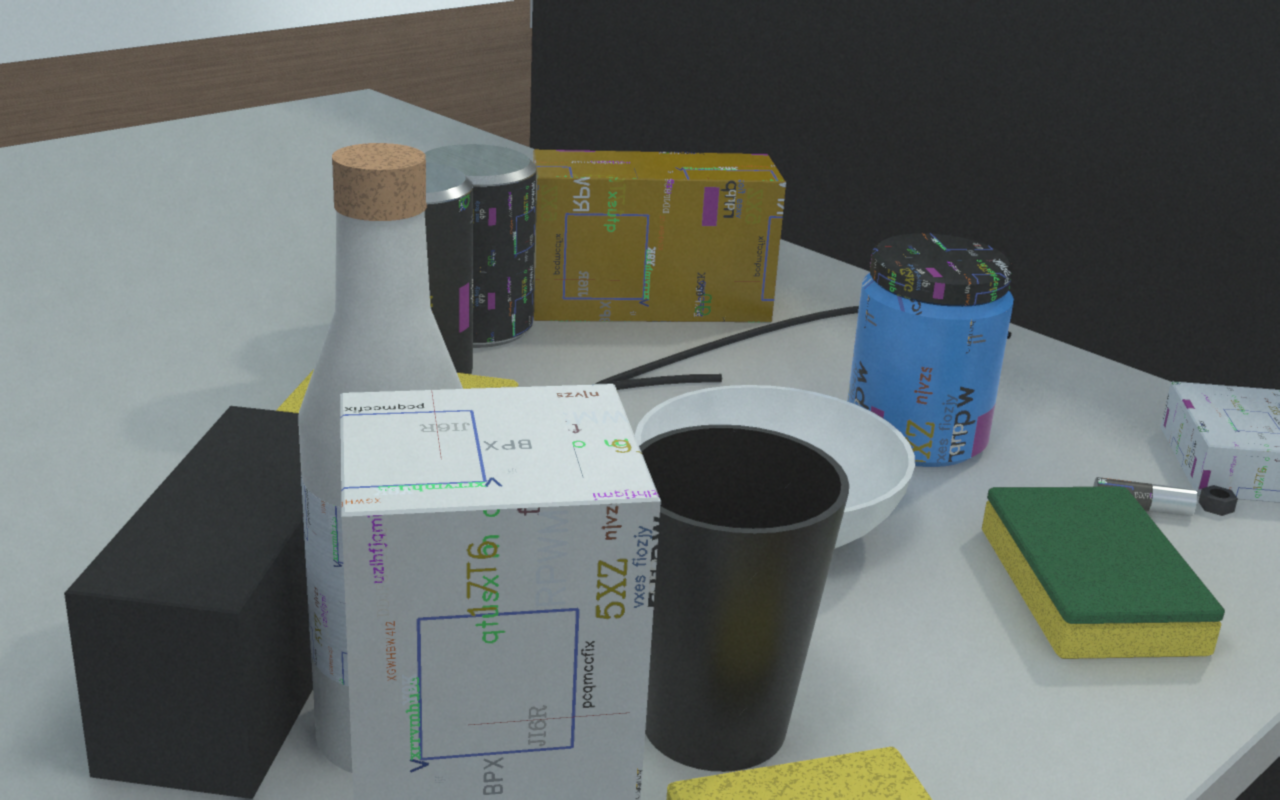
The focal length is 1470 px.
In this image, the depth of the nut @ (1218, 500) is roughly 0.764 metres.
From the viewpoint of this photo, the box @ (200, 618) is 0.504 metres away.
Between the spot at (1015, 202) and the sponge @ (1100, 574), the one lying at greater depth is the spot at (1015, 202).
The camera is separated from the spot at (702, 371) by 0.896 metres.
Between the spot at (275, 612) and the spot at (83, 517), the greater distance from the camera belongs to the spot at (83, 517).
The spot at (894, 327) has a depth from the camera of 0.767 metres.
In this image, the spot at (712, 374) is behind the spot at (739, 548) by roughly 0.373 metres.
